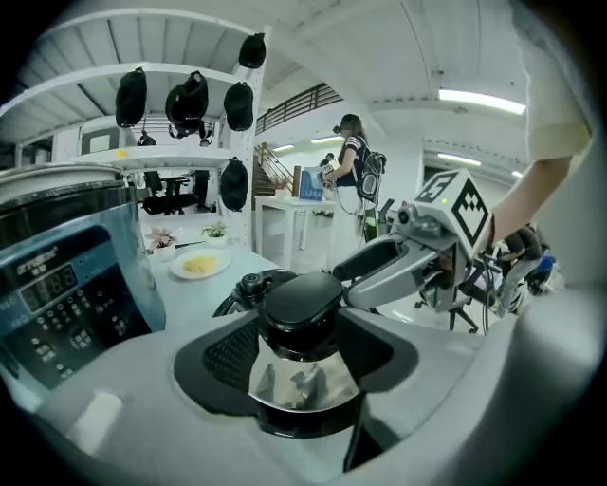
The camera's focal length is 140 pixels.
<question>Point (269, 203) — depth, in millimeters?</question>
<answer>1279 millimeters.</answer>
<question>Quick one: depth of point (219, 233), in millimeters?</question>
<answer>414 millimeters.</answer>
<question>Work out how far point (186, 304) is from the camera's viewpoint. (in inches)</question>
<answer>8.2 inches.</answer>
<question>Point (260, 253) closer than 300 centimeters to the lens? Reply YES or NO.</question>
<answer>YES.</answer>
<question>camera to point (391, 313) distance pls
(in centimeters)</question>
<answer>107.1 centimeters.</answer>
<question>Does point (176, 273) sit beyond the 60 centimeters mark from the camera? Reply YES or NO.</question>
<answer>NO.</answer>
